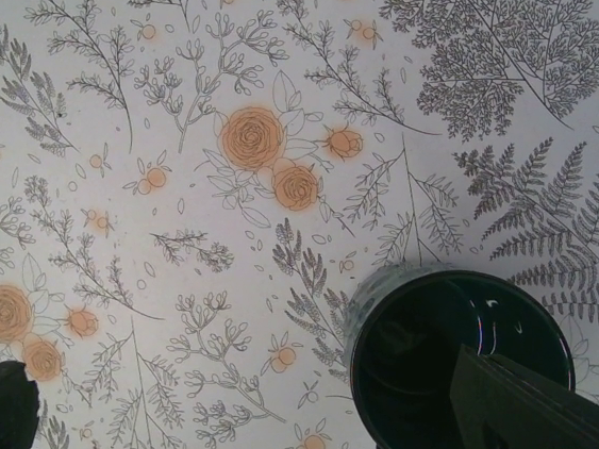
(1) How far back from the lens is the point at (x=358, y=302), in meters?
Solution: Maybe 0.282 meters.
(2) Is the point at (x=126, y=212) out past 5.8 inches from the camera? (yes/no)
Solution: Yes.
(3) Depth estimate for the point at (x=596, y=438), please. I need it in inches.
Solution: Roughly 2.6 inches from the viewpoint.
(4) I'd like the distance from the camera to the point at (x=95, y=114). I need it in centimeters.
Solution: It's 28.2 centimeters away.
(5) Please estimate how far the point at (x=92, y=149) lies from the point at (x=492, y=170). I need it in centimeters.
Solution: Around 24.7 centimeters.
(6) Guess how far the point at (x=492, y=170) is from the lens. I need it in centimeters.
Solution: 28.0 centimeters, roughly.
